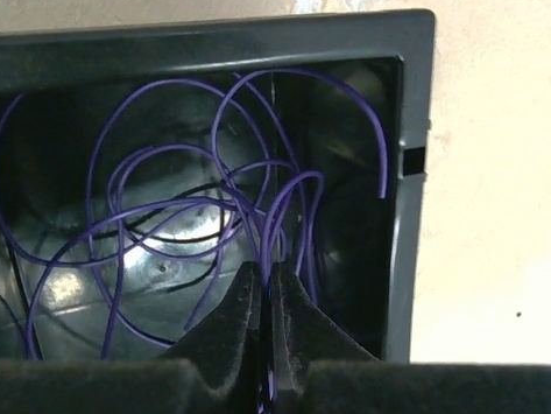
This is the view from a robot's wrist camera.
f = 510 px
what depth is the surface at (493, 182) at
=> Roughly 249 millimeters.
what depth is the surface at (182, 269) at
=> Roughly 199 millimeters.
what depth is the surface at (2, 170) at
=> Roughly 162 millimeters.
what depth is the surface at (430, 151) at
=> Roughly 228 millimeters.
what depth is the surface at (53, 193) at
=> Roughly 170 millimeters.
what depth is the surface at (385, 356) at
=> Roughly 147 millimeters.
